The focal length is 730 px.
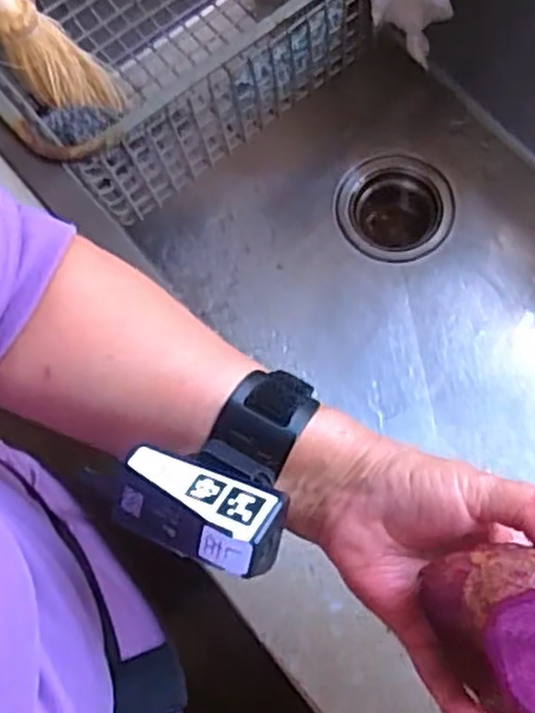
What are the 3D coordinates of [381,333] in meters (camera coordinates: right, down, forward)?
(0.104, -0.021, 0.645)

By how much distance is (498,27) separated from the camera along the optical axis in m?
0.591

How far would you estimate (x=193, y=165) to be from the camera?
0.596m

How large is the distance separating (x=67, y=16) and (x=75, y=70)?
7.9 centimetres

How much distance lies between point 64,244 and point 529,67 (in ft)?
1.469

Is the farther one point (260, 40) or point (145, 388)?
point (260, 40)

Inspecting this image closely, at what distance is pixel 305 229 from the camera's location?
672 millimetres

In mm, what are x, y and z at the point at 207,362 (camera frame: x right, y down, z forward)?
(-24, 2, 331)

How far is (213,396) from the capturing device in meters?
0.327

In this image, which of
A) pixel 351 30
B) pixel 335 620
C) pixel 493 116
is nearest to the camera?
pixel 335 620

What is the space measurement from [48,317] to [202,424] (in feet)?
0.256

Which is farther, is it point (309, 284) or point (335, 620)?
point (309, 284)

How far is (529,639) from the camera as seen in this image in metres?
0.270

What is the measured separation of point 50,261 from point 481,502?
21.2 cm

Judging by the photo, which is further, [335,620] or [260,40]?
[260,40]

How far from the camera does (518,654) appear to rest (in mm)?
271

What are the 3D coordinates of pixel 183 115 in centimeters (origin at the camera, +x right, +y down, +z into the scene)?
(-5.8, -17.4, 53.2)

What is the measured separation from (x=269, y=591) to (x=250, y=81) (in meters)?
0.362

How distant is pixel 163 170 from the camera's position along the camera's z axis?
0.574m

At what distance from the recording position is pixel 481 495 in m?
0.297

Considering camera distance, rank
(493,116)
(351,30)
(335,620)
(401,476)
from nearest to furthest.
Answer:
1. (401,476)
2. (335,620)
3. (351,30)
4. (493,116)

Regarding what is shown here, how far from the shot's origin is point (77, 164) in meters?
0.505

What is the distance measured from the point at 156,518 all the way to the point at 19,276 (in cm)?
11.7
